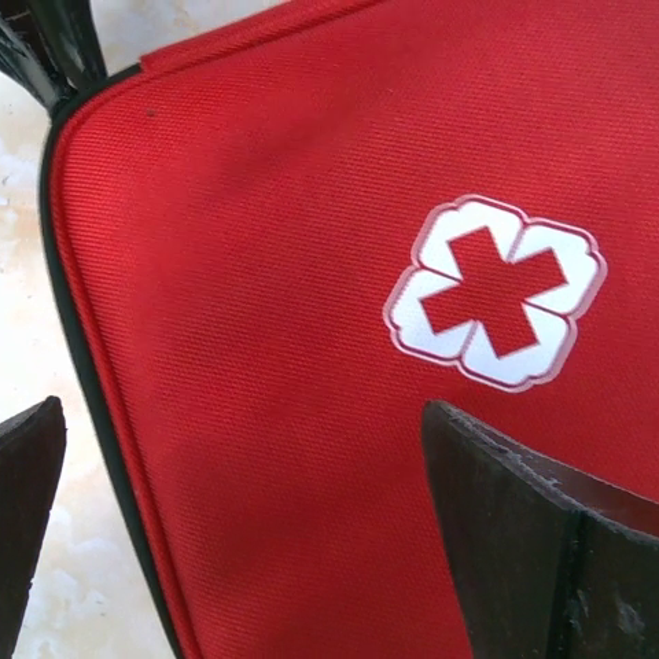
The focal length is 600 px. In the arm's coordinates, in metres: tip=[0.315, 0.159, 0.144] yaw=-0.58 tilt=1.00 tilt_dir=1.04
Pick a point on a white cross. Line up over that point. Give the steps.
White cross: at (494, 291)
Spot straight below the gripper: (253, 414)
Error right in the picture ≈ 0.074 m
Error up in the picture ≈ 0.037 m
Picture right, in the arm's axes = (cos(yaw), sin(yaw)) = (cos(-0.58), sin(-0.58)) = (0.836, -0.548)
Picture up, in the arm's axes = (-sin(yaw), cos(yaw)) = (0.548, 0.836)
Move = error right × picture right + error up × picture up = 0.074 × (0.836, -0.548) + 0.037 × (0.548, 0.836) = (0.082, -0.010) m
Goal = tip + move = (0.315, 0.159) + (0.082, -0.010) = (0.397, 0.149) m
Distance to move = √(0.082² + (-0.010)²) = 0.083 m
Already lined up (within 0.02 m)? 0.083 ≥ 0.02, so no
